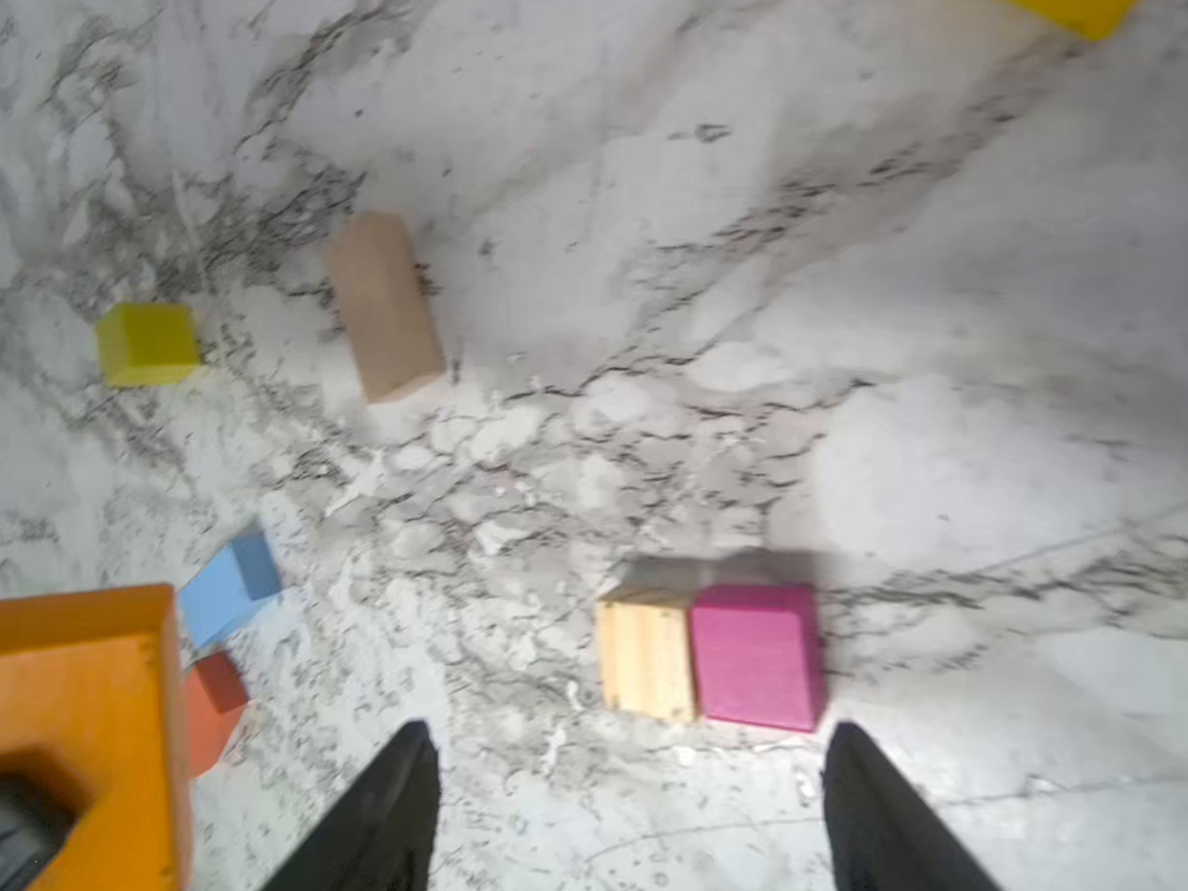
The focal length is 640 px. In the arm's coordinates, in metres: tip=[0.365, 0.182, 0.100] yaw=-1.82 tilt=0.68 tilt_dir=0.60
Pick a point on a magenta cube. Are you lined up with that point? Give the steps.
Magenta cube: pixel (754, 654)
Where the gripper would land if lowered straight down: (777, 607)
Offset right in the picture ≈ -0.005 m
Offset up in the picture ≈ -0.012 m
Picture right, in the arm's axes = (cos(yaw), sin(yaw)) = (cos(-1.82), sin(-1.82)) = (-0.247, -0.969)
Picture up, in the arm's axes = (-sin(yaw), cos(yaw)) = (0.969, -0.247)
Move = offset right * picture right + offset up * picture up = -0.005 * (-0.247, -0.969) + (-0.012) * (0.969, -0.247) = (-0.010, 0.008) m
New position = tip + move = (0.365, 0.182) + (-0.010, 0.008) = (0.355, 0.190) m
Length of the move = sqrt((-0.010)^2 + 0.008^2) = 0.013 m
Lined up (within 0.02 m)? 0.013 < 0.02, so yes
